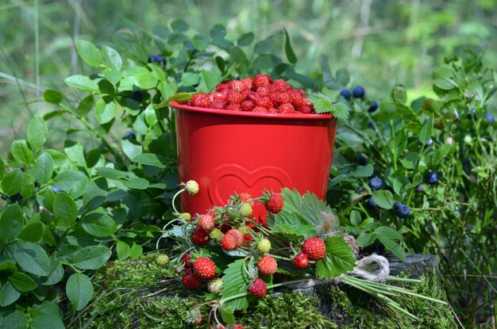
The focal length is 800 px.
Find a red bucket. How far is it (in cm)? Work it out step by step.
Pixel: (252, 154)
Opposite edges: (179, 157), (333, 149)
Apparent span = √((333 - 179)² + (157 - 149)²) = 154 px
Real span ≈ 10.1 cm
Distance from the camera = focal length × real span / apparent span = 800 × 10.1 / 154 = 52.5 cm
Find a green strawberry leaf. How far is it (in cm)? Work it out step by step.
Pixel: (336, 259)
Opposite edges: (324, 278), (346, 241)
Apparent span = √((346 - 324)² + (278 - 241)²) = 43 px
Real span ≈ 2.6 cm
Distance from the camera = focal length × real span / apparent span = 800 × 2.6 / 43 = 48.4 cm
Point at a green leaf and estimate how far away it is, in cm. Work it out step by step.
Pixel: (235, 285)
Opposite edges: (235, 310), (236, 259)
Apparent span = √((236 - 235)² + (310 - 259)²) = 51 px
Real span ≈ 3.1 cm
Distance from the camera = focal length × real span / apparent span = 800 × 3.1 / 51 = 48.6 cm
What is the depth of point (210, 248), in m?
0.520
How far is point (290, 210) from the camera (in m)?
0.519
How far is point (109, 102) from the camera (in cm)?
63.3
